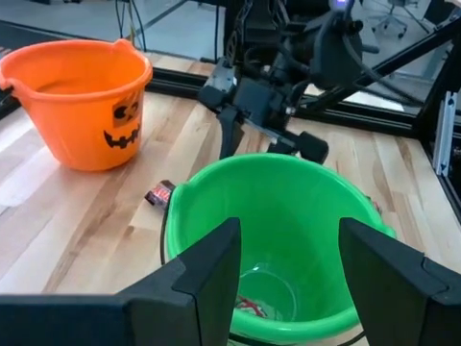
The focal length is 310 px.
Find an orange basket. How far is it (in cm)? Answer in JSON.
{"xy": [78, 80], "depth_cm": 44.5}
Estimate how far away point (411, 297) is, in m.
0.063
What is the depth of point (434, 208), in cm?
47.3
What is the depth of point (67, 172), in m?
0.421
